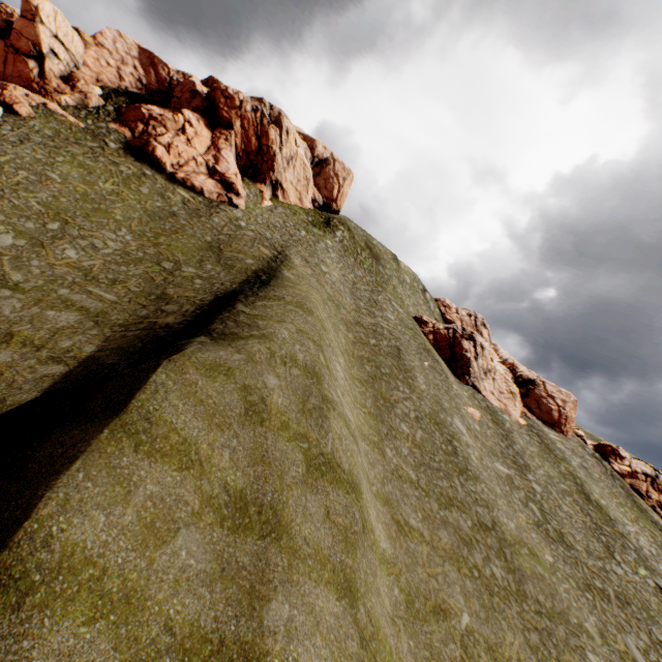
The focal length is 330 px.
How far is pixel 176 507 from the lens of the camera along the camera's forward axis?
889 cm

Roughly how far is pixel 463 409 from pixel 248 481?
27.8 metres

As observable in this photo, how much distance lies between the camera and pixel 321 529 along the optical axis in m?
11.4

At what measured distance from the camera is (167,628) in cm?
720

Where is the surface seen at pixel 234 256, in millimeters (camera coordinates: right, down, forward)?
(-8505, -6595, 29109)

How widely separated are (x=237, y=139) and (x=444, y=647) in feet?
164

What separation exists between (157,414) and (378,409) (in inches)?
651

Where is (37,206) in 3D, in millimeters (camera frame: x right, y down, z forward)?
(-19864, -8443, 22422)

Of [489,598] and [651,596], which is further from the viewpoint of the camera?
[651,596]

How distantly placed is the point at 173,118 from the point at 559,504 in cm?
5445

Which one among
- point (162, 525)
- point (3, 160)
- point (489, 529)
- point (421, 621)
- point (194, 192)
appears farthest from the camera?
point (194, 192)

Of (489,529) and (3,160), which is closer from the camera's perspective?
(489,529)

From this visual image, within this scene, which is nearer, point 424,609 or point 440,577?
point 424,609

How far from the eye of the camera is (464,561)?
17734mm

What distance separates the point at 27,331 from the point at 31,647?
1399cm

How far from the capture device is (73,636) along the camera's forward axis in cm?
630

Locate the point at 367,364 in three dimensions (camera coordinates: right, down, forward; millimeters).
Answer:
(3146, 2880, 28359)

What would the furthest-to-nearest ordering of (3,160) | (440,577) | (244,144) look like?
1. (244,144)
2. (3,160)
3. (440,577)

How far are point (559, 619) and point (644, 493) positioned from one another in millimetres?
32363

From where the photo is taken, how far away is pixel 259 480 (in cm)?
1108

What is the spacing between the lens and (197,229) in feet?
101

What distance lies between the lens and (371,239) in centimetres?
5912

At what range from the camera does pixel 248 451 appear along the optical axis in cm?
1145
